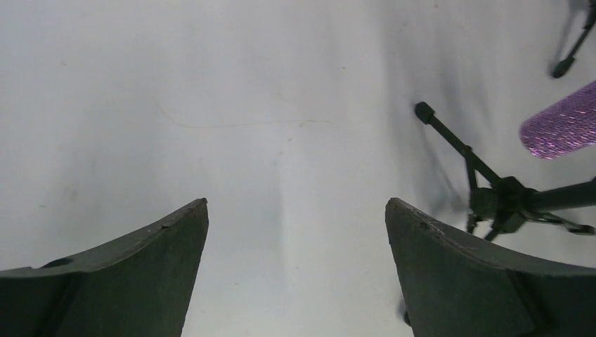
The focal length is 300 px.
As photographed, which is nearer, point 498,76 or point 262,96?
point 262,96

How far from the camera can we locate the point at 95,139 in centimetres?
26.6

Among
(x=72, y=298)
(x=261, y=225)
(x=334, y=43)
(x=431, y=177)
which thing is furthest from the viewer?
(x=334, y=43)

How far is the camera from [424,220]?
0.361 ft

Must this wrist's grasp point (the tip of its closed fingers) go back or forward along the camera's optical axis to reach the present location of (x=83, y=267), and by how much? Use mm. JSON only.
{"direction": "back", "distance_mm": 79}

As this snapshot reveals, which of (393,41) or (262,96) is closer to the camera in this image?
(262,96)

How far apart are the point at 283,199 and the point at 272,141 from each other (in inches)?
2.17

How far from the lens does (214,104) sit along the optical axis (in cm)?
28.4

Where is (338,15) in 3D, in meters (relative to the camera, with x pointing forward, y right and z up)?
(0.323, 0.041, 0.164)

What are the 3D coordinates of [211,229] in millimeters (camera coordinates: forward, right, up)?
(255, -75, -51)

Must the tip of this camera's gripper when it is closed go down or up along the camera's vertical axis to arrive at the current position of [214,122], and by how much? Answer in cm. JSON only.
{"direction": "up", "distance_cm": 6.2}

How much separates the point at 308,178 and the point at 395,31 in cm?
19.1

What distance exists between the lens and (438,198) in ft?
0.92

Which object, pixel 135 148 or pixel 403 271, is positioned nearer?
pixel 403 271

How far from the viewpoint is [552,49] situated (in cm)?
33.7

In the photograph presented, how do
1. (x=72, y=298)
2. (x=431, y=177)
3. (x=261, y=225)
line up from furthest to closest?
1. (x=431, y=177)
2. (x=261, y=225)
3. (x=72, y=298)

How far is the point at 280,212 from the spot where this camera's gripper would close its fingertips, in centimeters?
11.7

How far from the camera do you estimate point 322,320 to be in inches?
9.65

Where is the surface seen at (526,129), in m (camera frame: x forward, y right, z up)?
(0.232, 0.175, 0.031)

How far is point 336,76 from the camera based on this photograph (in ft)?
0.99

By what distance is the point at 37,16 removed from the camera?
0.29 m

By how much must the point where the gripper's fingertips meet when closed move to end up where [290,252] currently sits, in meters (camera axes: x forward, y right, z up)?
(0.107, -0.006, -0.052)

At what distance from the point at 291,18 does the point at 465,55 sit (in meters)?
0.19

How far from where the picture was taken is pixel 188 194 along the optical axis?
0.26m

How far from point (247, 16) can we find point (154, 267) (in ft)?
0.95

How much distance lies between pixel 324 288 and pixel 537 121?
0.690 ft

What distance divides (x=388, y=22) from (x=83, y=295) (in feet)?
1.16
